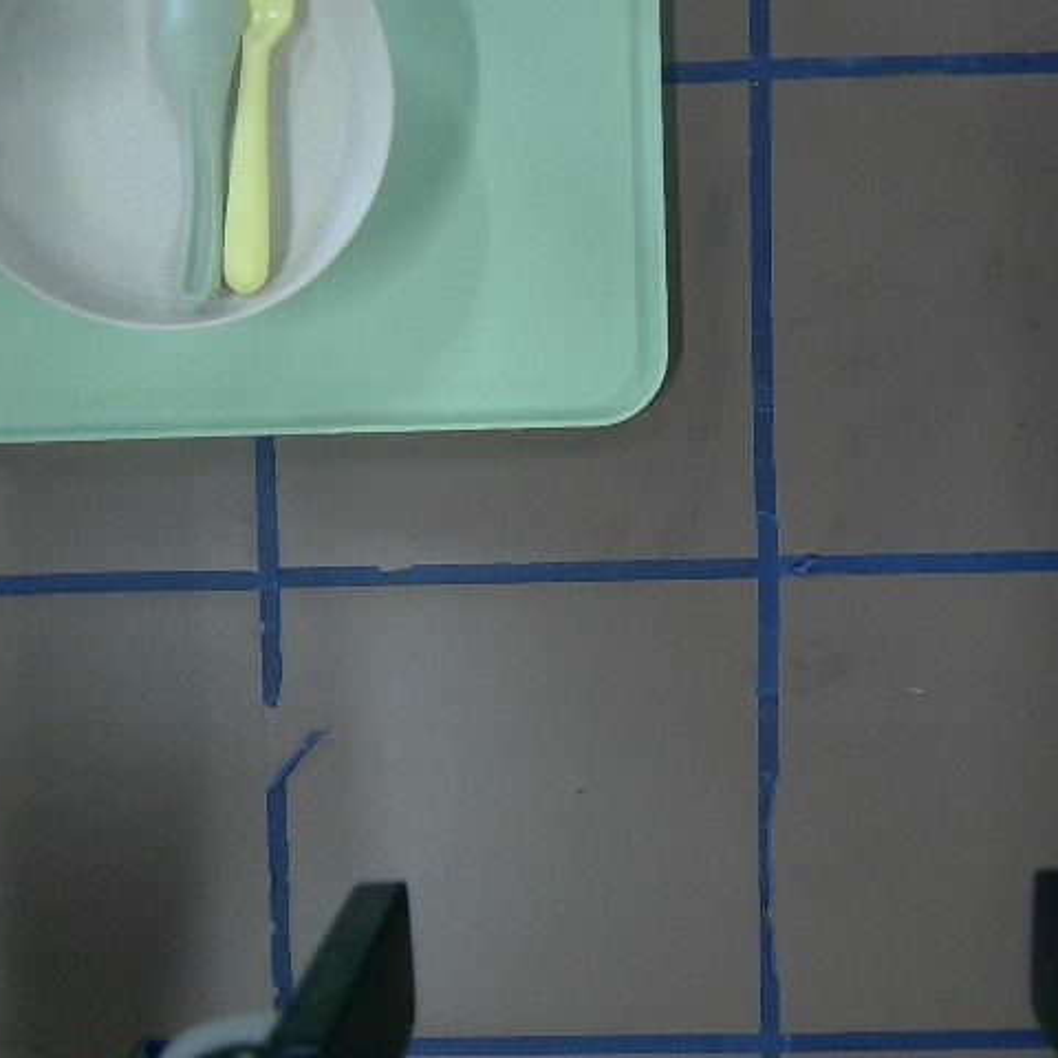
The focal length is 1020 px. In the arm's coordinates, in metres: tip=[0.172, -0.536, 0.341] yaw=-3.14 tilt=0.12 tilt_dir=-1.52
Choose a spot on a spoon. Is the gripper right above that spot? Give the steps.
Spoon: at (250, 181)
Where the gripper would land: (675, 662)
Gap right in the image ≈ -0.192 m
Gap up in the image ≈ 0.229 m
Image right, in the arm's axes = (cos(yaw), sin(yaw)) = (cos(-3.14), sin(-3.14)) = (-1.000, -0.002)
Image up, in the arm's axes = (-sin(yaw), cos(yaw)) = (0.002, -1.000)
Move = gap right × image right + gap up × image up = -0.192 × (-1.000, -0.002) + 0.229 × (0.002, -1.000) = (0.192, -0.229) m
Target = tip + move = (0.172, -0.536) + (0.192, -0.229) = (0.364, -0.765) m
Length of the move = √(0.192² + (-0.229)²) = 0.299 m
Lined up (within 0.02 m)? 0.299 ≥ 0.02, so no
